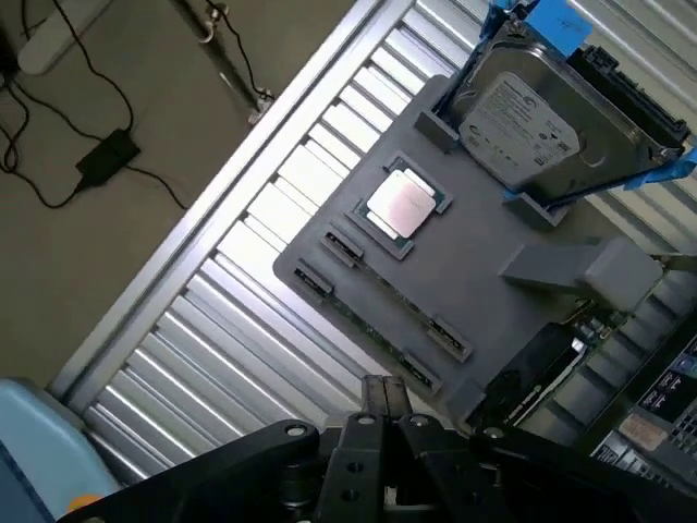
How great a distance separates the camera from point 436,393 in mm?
342

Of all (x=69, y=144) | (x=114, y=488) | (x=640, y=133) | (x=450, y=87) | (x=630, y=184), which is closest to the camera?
(x=640, y=133)

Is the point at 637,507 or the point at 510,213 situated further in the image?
the point at 510,213

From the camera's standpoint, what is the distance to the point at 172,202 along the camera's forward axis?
1203 millimetres

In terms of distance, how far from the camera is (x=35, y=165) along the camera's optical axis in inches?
47.93

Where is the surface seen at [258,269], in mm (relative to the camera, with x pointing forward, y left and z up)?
(351, 73, -3)

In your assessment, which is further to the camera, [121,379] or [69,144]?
[69,144]

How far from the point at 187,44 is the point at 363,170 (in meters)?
1.12

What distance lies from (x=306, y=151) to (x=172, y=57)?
3.564 feet

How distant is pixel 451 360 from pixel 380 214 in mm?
129

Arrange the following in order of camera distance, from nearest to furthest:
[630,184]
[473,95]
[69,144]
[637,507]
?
[637,507] < [630,184] < [473,95] < [69,144]

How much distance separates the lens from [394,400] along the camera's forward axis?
13.4 centimetres

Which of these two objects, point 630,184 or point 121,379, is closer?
point 630,184

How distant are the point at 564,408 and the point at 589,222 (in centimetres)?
15.3

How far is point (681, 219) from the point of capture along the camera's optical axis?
346mm

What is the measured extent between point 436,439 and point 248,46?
132.2 cm

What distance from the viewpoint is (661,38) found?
0.34 m

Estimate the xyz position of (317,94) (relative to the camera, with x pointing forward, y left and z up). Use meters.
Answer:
(0.348, 0.024, 0.140)

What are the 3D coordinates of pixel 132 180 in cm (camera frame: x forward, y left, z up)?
(120.6, 60.9, 24.4)

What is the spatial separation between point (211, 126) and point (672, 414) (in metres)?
1.19

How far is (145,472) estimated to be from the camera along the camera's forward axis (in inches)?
14.01

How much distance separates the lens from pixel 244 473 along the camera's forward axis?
0.09 m

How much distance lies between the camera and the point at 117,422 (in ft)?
1.17
